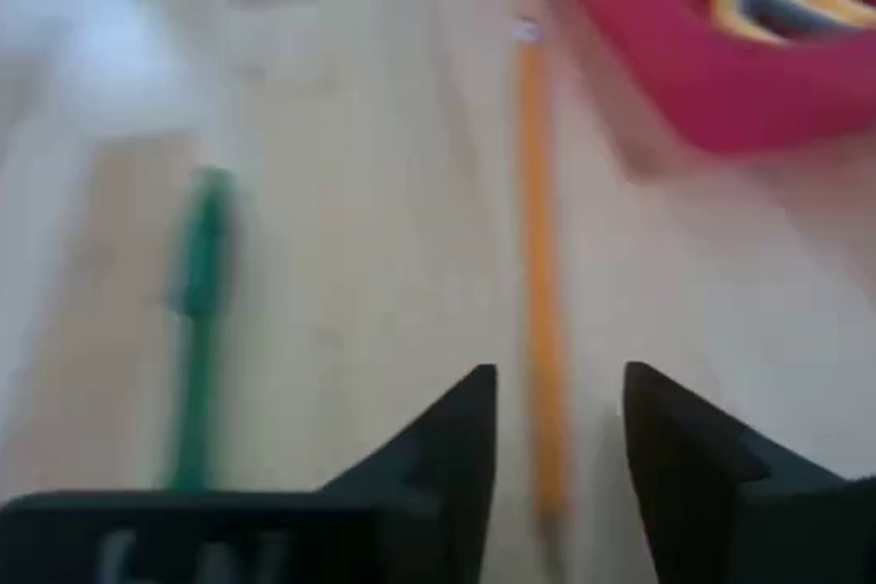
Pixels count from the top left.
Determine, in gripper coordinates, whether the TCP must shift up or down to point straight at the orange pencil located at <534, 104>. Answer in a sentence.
In the gripper's own frame, the vertical direction toward the orange pencil located at <534, 104> is up.
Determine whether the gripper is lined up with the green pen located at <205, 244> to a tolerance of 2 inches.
no
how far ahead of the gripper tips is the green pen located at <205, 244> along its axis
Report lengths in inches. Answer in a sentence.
Along the tool axis, the green pen located at <205, 244> sits beyond the tool tip by 2.1 inches.
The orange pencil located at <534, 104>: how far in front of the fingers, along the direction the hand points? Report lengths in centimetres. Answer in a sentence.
The orange pencil located at <534, 104> lies ahead of the gripper tips, along the gripper axis, by 10.0 centimetres.
